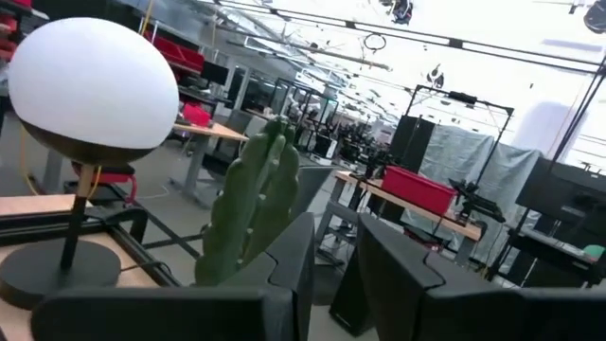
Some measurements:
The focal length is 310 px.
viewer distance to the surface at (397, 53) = 4.9 m
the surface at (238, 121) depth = 3.5 m
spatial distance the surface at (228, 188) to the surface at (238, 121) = 3.4 m
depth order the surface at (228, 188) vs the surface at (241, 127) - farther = the surface at (241, 127)
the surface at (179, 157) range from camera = 4.3 m
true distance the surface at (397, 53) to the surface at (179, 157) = 3.8 m
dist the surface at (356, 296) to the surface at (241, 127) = 2.3 m
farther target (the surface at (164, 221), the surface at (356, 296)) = the surface at (164, 221)
